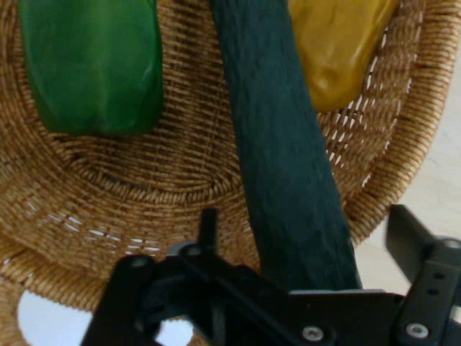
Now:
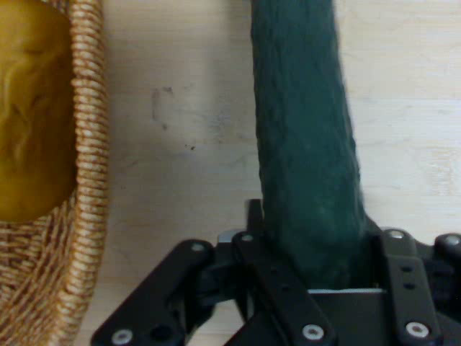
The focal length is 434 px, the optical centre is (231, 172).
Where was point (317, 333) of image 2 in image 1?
on the gripper
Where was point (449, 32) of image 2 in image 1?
out of view
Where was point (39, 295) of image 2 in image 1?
hidden
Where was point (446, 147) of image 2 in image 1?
out of view
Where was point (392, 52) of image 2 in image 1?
out of view
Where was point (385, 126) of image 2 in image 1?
out of view
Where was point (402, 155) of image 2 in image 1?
out of view
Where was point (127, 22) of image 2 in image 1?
out of view
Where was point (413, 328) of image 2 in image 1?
on the gripper
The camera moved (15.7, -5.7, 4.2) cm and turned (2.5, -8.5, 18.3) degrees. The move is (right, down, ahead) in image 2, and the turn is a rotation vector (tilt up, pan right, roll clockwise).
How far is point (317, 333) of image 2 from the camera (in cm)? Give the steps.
Same point in image 1: it moves with the camera, so can't triangulate
Depth: about 9.3 cm
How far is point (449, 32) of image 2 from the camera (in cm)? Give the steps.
Same point in image 1: out of view, so can't triangulate
Depth: about 21.2 cm
